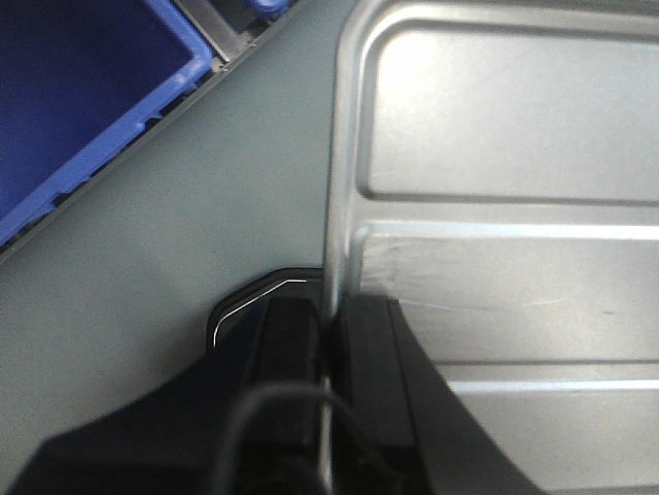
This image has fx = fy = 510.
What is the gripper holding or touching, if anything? It appears to be gripping the edge of a silver metal tray-like object.
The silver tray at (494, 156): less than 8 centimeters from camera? Nope.
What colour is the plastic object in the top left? The plastic object in the top left is blue.
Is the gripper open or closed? The gripper looks nearly closed, with its fingers on either side of a thin metal edge.
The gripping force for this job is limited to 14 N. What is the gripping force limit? 14 N
